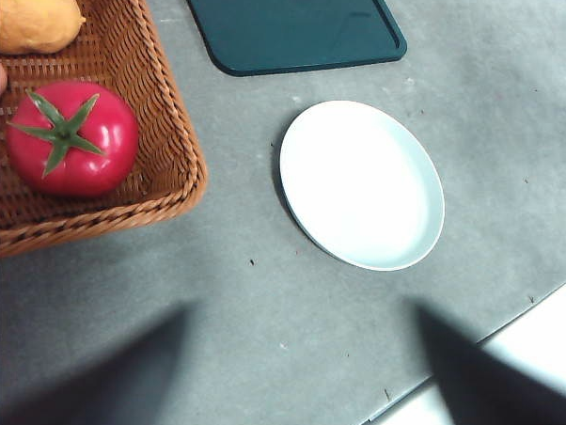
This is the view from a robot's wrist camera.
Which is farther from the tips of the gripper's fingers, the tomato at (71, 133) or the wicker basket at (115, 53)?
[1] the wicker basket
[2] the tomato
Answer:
[1] the wicker basket
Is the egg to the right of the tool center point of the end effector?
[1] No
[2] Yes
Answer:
[1] No
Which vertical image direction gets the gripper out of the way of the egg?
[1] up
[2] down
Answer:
[2] down
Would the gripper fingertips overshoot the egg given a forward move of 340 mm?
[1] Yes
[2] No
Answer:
[1] Yes
